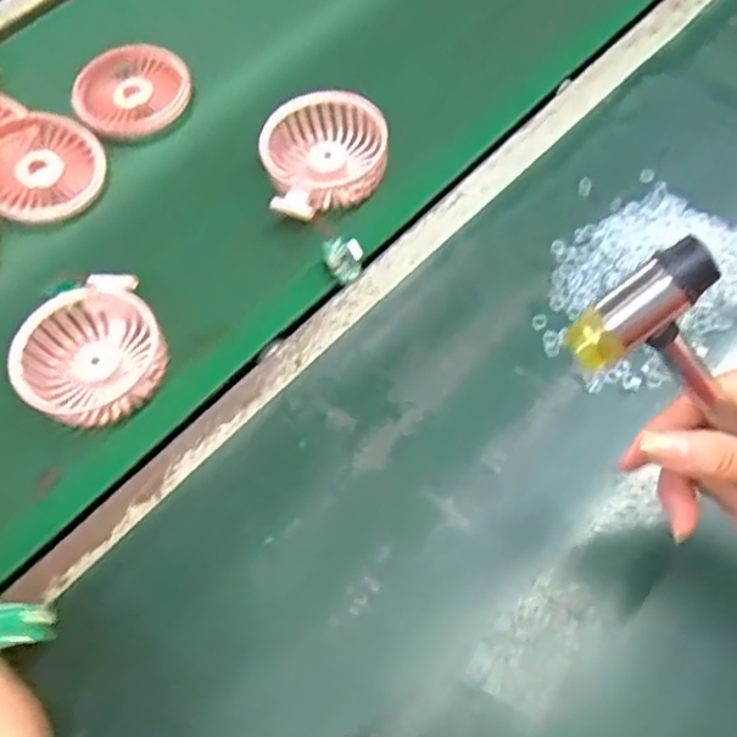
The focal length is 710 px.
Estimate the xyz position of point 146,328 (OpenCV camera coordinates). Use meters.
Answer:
(-0.140, -0.022, 0.494)

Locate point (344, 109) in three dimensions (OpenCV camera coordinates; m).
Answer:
(-0.014, -0.188, 0.572)

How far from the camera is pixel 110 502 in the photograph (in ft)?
1.497

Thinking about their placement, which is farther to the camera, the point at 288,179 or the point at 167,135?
the point at 167,135

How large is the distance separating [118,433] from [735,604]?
0.402 meters

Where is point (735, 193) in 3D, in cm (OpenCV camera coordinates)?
(31.8, -15.1, 61.3)

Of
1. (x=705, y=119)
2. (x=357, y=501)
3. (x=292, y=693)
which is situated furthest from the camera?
(x=705, y=119)

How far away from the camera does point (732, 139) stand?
0.556 metres

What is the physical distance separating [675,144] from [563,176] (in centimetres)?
9.7

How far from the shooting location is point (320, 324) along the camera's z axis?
1.635 ft

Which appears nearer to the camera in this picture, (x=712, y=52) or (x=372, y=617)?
(x=372, y=617)

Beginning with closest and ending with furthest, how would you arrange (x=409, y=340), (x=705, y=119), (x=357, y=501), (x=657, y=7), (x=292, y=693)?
(x=292, y=693) < (x=357, y=501) < (x=409, y=340) < (x=705, y=119) < (x=657, y=7)

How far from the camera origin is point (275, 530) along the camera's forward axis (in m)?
0.416

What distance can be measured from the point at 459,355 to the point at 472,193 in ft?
0.468

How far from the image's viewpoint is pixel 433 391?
0.459 metres

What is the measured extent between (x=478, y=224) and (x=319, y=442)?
0.659ft

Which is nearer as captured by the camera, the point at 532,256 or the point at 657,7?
the point at 532,256

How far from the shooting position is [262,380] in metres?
0.480

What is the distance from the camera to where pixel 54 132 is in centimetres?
60.6

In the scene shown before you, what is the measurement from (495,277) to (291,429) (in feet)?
0.569

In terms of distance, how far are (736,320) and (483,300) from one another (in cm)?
17.0

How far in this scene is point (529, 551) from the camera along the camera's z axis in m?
0.397

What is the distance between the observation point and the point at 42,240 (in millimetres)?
573
